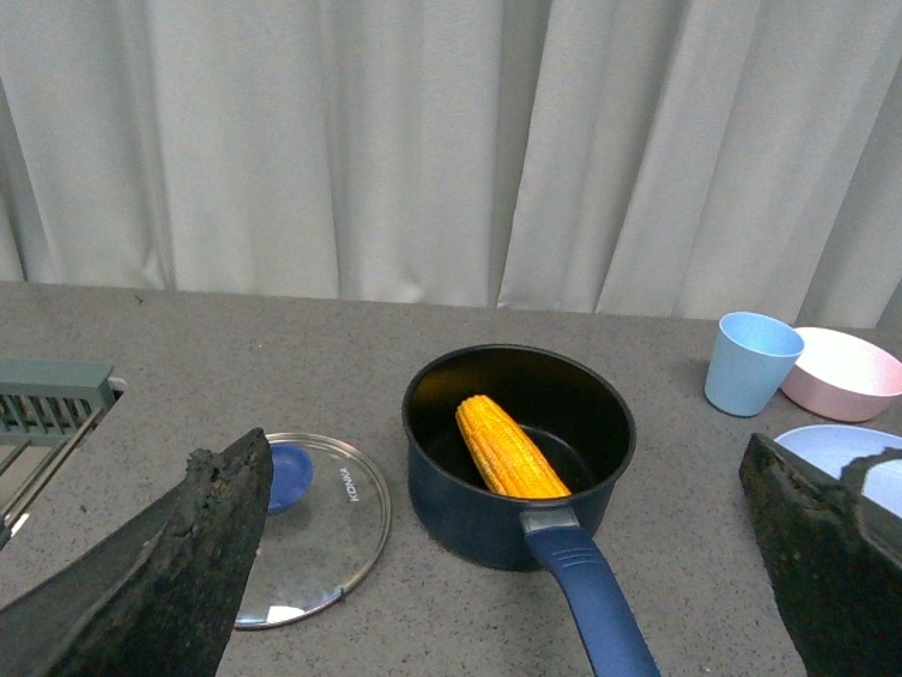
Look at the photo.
the lidless pot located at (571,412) side relative to gripper (left/right): right
forward distance from the fingertips along the approach axis to the lidless pot: 12.1 in
